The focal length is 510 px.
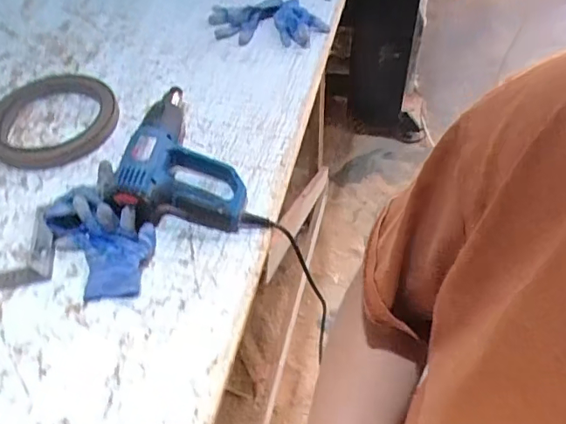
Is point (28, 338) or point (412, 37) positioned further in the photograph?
point (412, 37)

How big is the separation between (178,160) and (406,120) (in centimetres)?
83.3

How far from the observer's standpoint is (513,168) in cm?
22.8

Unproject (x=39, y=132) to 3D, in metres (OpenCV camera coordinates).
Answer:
(-0.409, -0.135, 0.867)

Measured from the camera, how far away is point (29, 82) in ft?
3.127

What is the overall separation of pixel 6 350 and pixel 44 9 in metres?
0.785

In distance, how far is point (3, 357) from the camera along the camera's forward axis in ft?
2.063

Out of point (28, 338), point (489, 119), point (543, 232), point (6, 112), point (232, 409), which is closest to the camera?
point (543, 232)

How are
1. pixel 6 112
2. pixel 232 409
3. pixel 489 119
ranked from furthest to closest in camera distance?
pixel 232 409
pixel 6 112
pixel 489 119

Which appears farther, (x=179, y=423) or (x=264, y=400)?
(x=264, y=400)

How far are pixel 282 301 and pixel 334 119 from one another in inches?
20.78

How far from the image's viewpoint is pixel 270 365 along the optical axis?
48.51 inches

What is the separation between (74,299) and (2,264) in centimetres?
13.1

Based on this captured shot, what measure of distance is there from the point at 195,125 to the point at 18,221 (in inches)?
11.85

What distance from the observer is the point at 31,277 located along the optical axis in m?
0.690

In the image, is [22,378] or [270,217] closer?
[22,378]

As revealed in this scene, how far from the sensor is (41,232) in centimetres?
73.4

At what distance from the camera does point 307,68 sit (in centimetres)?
86.5

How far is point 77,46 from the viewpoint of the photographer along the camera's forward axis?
1.006 meters

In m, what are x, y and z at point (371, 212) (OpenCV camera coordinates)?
(0.245, 0.001, 1.412)

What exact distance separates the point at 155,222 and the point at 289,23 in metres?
0.426

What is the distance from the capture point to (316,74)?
0.861 m

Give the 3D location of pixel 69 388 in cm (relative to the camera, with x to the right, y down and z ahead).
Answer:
(-24.8, 20.5, 59.9)
